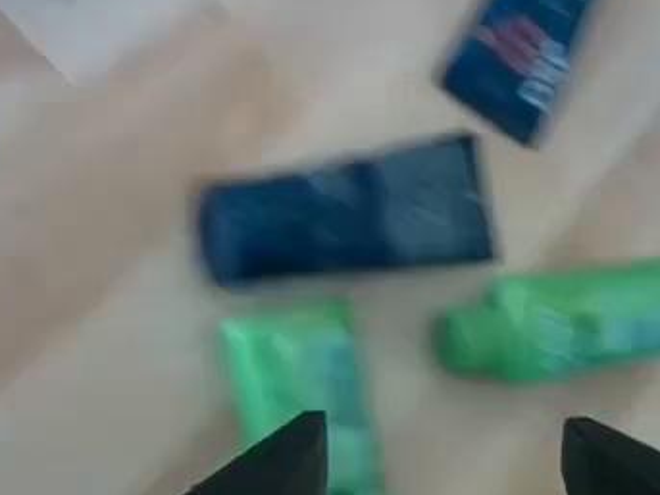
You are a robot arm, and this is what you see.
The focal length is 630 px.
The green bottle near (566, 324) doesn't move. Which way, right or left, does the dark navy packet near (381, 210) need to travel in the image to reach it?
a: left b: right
b
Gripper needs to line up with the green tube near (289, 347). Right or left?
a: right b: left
b
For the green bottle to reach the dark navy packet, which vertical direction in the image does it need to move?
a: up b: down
a
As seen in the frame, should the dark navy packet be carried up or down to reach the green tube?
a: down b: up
a
